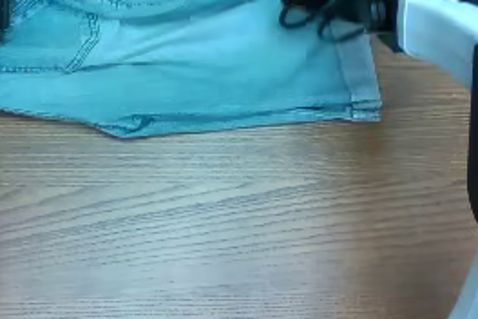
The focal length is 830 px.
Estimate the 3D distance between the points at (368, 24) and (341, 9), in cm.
12.1
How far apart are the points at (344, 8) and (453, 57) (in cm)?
22.9
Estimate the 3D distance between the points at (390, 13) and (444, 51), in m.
0.096
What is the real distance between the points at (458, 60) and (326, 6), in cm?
27.3
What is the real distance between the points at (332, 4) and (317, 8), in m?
0.026
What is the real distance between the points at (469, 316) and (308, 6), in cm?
36.9
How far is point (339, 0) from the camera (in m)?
0.851
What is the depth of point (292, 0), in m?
0.877
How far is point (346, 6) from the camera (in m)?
0.843
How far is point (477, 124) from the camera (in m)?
0.541
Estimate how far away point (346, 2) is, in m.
0.843
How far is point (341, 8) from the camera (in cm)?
85.6
